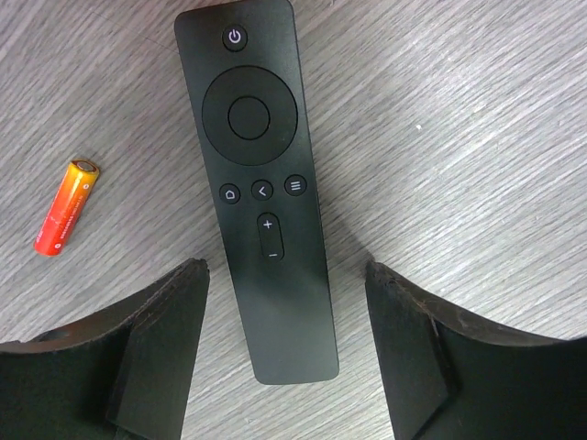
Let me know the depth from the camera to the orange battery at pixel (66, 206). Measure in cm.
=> The orange battery at pixel (66, 206) sits about 13.8 centimeters away.
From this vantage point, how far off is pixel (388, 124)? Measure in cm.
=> 13.0 centimeters.
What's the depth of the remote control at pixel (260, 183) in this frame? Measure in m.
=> Its depth is about 0.126 meters.
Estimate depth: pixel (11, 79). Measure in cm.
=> It's 13.0 centimeters away.
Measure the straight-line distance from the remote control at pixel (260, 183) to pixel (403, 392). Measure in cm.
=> I get 7.9 centimeters.
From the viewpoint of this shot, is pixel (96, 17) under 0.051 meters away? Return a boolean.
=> False
